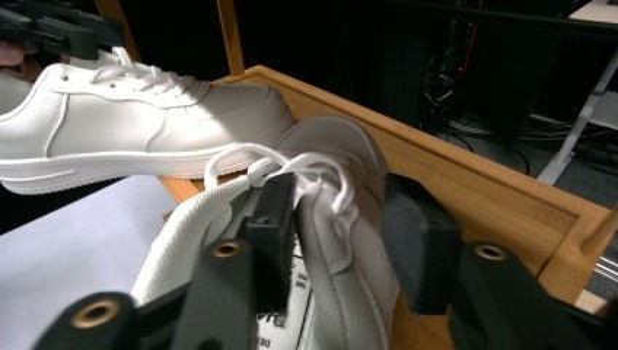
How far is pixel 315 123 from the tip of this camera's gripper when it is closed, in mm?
122

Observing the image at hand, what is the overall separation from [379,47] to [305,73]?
0.392m

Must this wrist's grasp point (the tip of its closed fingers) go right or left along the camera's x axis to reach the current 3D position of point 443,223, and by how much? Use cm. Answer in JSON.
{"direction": "right", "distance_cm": 2.2}

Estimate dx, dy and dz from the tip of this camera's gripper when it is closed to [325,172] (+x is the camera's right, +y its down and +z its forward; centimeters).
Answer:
(0.0, -0.8, 4.8)

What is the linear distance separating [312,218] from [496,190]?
0.700 ft

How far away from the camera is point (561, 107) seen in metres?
1.825

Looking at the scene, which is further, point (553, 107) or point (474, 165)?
point (553, 107)

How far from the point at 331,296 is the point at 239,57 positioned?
445 mm

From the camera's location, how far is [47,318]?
40.0 centimetres

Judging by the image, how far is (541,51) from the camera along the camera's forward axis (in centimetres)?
128.3

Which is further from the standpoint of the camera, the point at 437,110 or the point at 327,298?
the point at 437,110

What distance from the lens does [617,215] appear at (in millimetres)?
178

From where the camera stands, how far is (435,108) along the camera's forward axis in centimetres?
167.2

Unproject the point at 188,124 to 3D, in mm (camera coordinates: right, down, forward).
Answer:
(-100, -42, 264)

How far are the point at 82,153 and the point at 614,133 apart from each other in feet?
8.046

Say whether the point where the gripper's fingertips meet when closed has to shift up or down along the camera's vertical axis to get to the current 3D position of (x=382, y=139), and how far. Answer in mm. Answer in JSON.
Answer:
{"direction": "up", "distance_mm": 43}

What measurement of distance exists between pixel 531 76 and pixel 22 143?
1671 mm

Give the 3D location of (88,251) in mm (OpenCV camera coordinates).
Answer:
(-335, 117, 479)

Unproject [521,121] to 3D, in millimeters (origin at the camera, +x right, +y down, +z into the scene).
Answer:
(987, -246, 1460)

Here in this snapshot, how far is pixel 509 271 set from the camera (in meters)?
0.062

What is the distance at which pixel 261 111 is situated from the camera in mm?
280

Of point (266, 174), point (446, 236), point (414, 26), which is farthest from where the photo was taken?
point (414, 26)

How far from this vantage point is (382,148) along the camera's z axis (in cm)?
31.1

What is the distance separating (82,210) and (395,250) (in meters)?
0.624

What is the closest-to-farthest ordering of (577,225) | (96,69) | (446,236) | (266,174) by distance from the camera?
(446,236) → (266,174) → (577,225) → (96,69)

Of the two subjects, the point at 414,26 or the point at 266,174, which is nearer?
the point at 266,174

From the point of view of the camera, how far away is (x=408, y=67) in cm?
152.1
